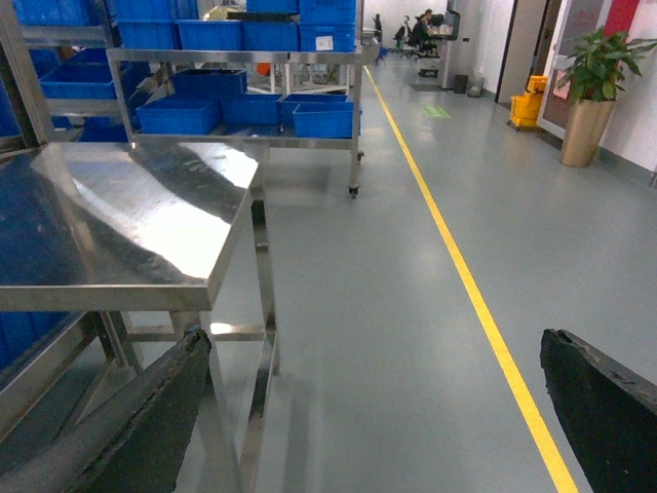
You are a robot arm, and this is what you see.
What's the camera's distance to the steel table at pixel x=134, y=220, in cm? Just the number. 64.8
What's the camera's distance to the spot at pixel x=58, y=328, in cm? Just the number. 118.3
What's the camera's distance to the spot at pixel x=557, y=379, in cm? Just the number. 9.5
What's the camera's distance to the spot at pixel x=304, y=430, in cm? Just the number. 121.6
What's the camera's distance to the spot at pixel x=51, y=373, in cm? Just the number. 111.4
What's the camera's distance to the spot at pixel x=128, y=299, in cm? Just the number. 49.7
